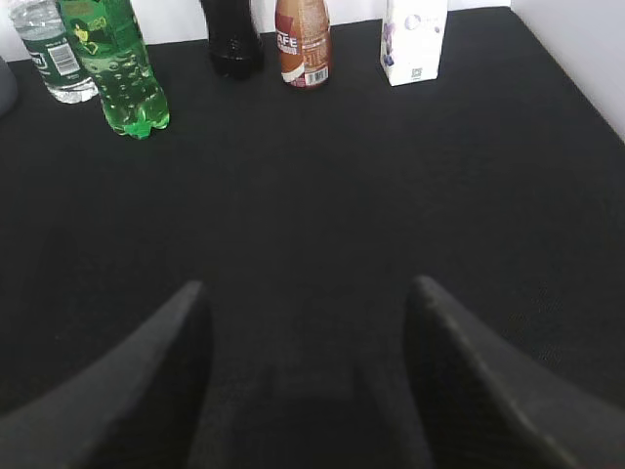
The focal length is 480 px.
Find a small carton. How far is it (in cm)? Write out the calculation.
Position in the image: (412, 40)
Opposite edges: (381, 40), (441, 44)
Apparent size = √((441 - 381)² + (44 - 40)²) = 60 px
Real size ≈ 6.0 cm
Depth = focal length × real size / apparent size = 480 × 6.0 / 60 = 48.0 cm
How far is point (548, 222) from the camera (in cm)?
36.7
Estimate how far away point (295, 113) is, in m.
0.476
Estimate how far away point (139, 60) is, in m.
0.435
